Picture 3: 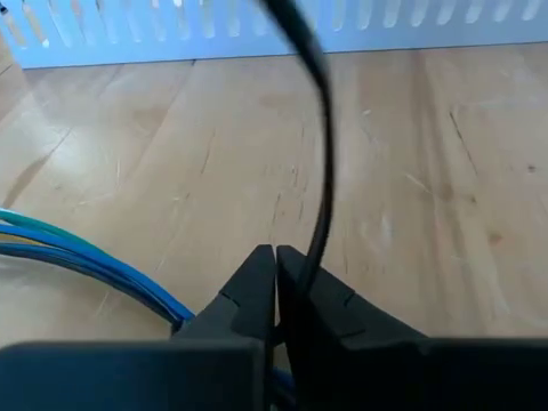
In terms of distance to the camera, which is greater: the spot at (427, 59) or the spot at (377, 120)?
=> spot at (427, 59)
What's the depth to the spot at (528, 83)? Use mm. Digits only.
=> 188
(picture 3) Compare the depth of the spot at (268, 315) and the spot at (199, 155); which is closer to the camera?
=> spot at (268, 315)
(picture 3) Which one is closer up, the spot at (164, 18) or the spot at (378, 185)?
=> spot at (378, 185)
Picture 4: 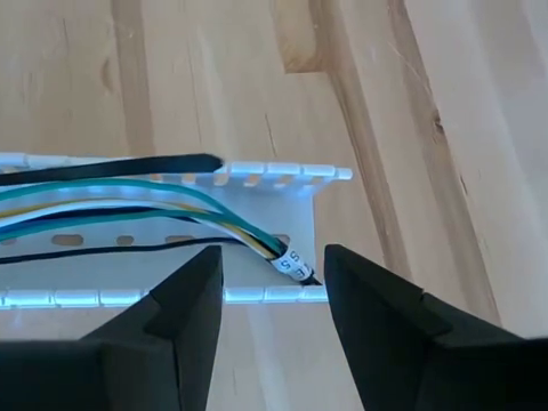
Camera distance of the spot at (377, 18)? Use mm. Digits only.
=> 227
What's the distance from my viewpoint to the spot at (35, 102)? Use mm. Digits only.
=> 167
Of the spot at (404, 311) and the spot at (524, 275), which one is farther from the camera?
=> spot at (524, 275)
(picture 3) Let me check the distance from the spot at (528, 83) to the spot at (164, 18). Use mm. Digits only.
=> 195
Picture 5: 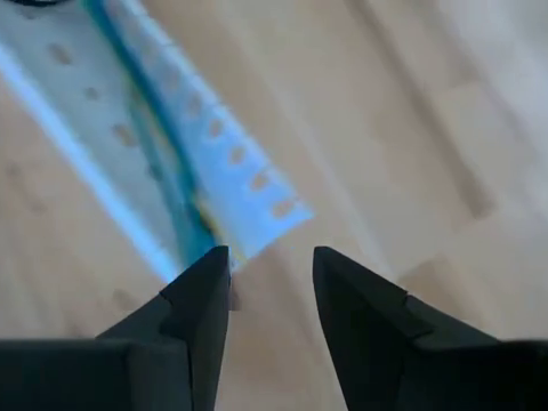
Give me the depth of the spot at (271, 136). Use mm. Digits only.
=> 184
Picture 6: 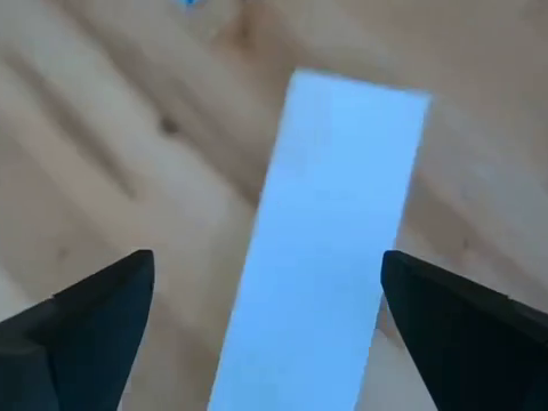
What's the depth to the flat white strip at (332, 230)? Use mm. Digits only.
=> 142
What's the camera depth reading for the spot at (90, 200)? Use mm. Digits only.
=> 150
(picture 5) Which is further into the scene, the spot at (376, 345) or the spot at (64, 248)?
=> spot at (64, 248)
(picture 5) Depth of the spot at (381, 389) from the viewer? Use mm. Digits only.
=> 69
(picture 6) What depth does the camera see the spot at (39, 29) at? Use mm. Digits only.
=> 156
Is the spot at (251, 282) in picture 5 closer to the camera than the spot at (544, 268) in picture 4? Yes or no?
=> yes
